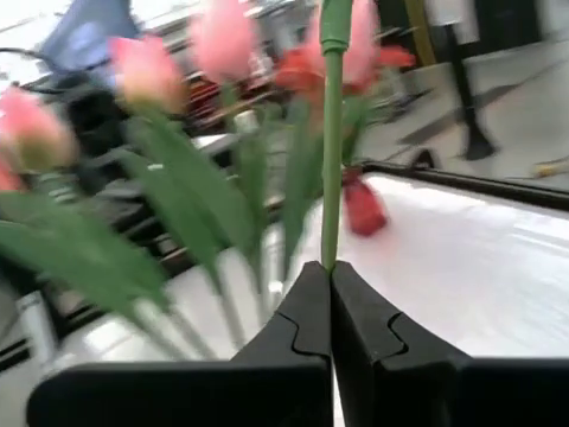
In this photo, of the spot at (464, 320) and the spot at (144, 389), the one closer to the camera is the spot at (144, 389).
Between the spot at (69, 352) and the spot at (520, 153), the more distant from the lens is the spot at (520, 153).
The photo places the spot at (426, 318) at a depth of 41 centimetres.
